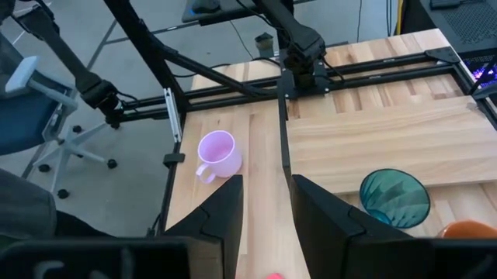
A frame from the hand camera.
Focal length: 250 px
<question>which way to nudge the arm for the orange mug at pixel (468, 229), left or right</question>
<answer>right</answer>
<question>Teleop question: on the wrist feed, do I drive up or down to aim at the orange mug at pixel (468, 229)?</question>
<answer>down</answer>
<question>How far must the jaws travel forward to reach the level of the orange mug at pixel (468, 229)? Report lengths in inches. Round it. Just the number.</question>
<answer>8</answer>
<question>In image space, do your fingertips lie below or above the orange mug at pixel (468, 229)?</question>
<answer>above</answer>
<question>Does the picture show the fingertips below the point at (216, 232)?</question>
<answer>no</answer>
